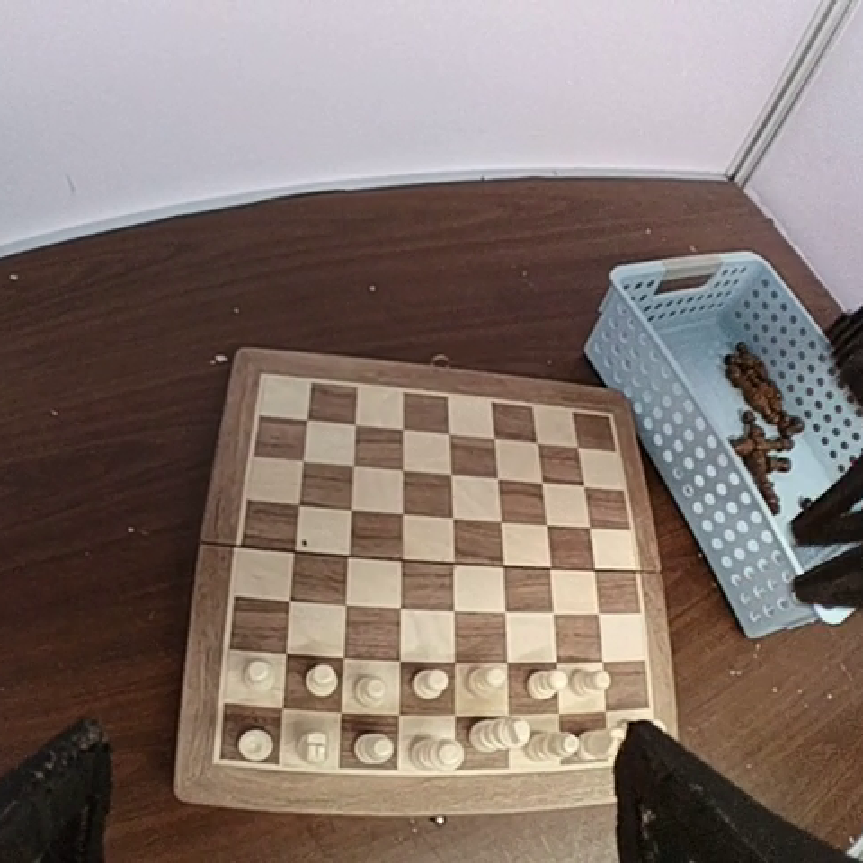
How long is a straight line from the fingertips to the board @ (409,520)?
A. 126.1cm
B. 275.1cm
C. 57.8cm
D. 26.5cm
D
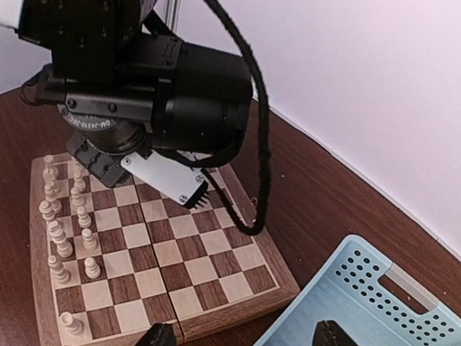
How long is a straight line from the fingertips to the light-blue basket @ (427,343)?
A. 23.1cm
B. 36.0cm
B
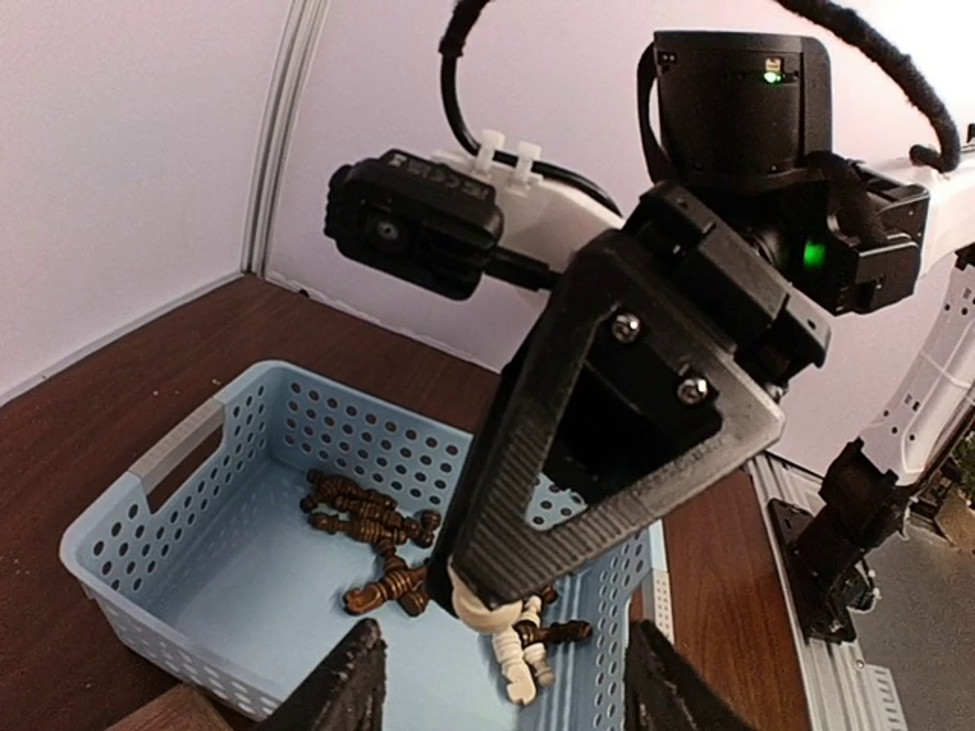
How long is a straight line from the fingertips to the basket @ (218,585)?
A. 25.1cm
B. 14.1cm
A
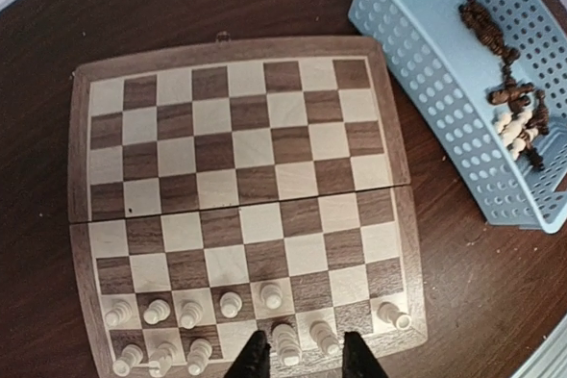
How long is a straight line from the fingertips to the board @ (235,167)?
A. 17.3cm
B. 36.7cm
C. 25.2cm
A
